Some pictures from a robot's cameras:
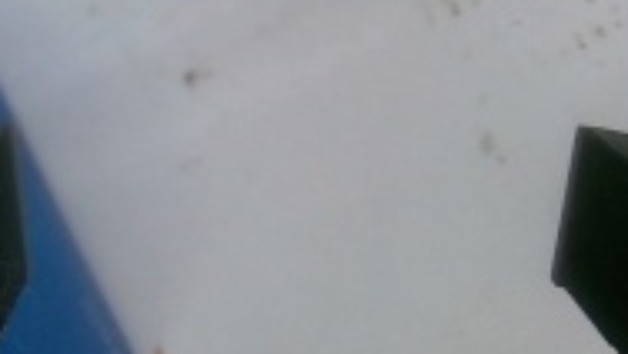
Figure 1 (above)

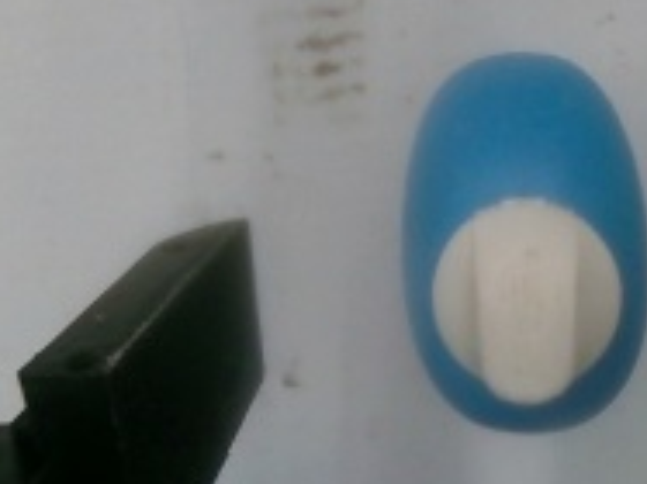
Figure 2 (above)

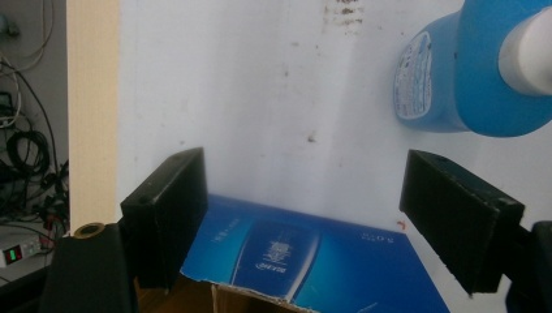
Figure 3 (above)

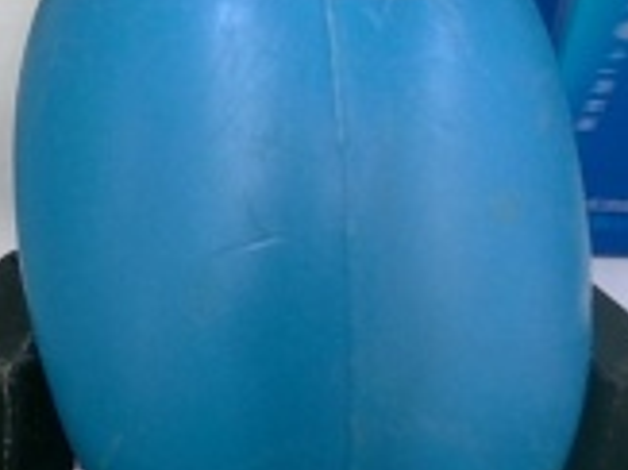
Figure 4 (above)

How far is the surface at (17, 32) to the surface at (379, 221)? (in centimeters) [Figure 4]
40.6 cm
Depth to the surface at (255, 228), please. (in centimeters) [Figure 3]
26.5 cm
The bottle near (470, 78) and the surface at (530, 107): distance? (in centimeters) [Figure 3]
2.8 cm
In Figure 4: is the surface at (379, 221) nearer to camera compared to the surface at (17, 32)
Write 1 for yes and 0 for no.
1
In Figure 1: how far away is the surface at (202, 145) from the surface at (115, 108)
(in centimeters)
4.5 cm
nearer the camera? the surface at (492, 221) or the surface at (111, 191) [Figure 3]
the surface at (492, 221)
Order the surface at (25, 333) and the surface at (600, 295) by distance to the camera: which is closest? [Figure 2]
the surface at (600, 295)
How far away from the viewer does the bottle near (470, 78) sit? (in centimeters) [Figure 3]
13.1 cm
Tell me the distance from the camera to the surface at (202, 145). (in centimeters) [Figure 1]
34.3 cm
